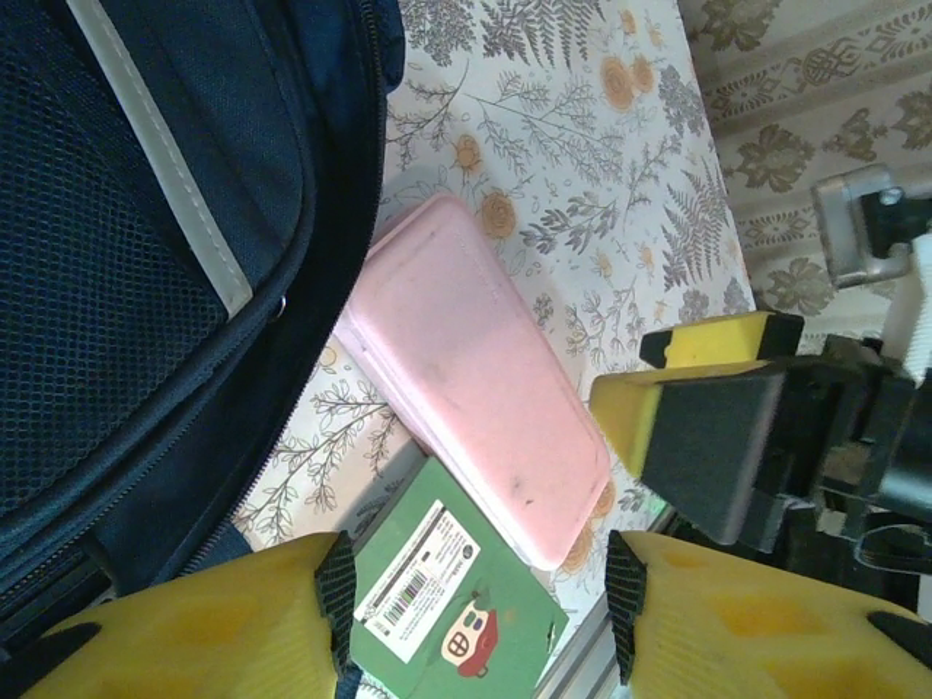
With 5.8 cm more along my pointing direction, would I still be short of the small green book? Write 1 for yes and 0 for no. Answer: 1
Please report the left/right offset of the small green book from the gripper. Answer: 0.9 cm left.
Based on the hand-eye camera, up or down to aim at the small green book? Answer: Down.
